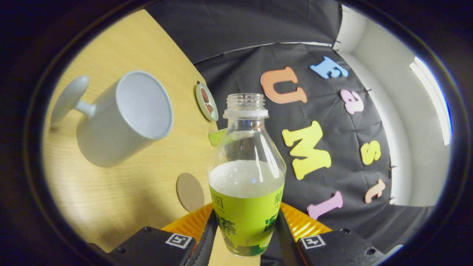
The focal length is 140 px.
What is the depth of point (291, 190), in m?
0.762
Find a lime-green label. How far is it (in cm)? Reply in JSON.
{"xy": [245, 215], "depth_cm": 9.0}
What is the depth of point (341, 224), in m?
0.693
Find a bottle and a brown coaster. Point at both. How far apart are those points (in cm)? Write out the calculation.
Bottle: pixel (247, 166), depth ≈ 8.8 cm
Brown coaster: pixel (188, 186), depth ≈ 27.5 cm
Offset in the image plane ≈ 15.6 cm
Depth offset = 27.5 - 8.8 = 18.7 cm
Total distance = √(offset in the image plane² + depth offset²) = √(15.6² + 18.7²) = 24.4 cm
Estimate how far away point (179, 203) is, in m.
0.218
